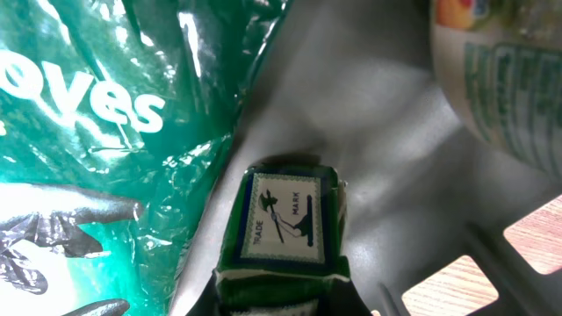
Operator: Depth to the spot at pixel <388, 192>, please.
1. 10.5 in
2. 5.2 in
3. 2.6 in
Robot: 2
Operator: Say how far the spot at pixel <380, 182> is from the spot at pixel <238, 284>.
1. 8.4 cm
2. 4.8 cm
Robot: 1
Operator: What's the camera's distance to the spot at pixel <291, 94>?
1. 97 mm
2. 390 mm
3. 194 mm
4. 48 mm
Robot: 1
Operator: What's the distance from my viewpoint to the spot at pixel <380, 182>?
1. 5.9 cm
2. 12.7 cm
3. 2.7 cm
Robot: 2
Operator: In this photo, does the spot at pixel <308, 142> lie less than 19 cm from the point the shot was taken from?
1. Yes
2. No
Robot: 1
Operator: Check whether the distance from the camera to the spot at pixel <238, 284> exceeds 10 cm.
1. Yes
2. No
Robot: 2
